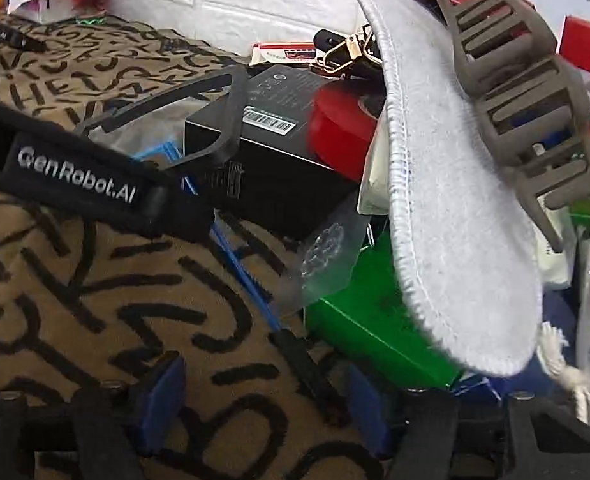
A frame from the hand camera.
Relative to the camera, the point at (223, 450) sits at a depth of 5.5 inches.
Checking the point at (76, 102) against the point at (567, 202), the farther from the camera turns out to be the point at (76, 102).
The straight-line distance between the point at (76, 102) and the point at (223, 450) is 11.1 inches.
